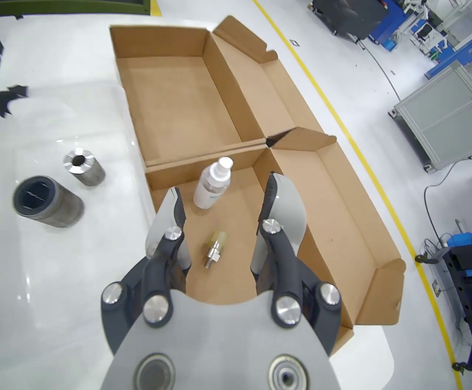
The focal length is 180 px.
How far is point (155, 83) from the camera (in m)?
0.37
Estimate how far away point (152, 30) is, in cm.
34.6
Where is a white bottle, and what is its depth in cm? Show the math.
Pixel: (212, 188)
Edge pixels: (200, 173), (225, 190)
Apparent size = sqrt((225 - 200)^2 + (190 - 173)^2) = 30 px
True size: about 3.9 cm
Depth = focal length * true size / apparent size = 180 * 3.9 / 30 = 23.4 cm
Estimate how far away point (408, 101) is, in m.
1.65
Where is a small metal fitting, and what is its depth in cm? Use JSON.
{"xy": [216, 249], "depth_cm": 27.9}
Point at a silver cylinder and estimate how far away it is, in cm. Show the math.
Pixel: (84, 170)
Edge pixels: (76, 177), (94, 156)
Apparent size = sqrt((94 - 76)^2 + (177 - 156)^2) = 28 px
True size: about 3.8 cm
Depth = focal length * true size / apparent size = 180 * 3.8 / 28 = 24.4 cm
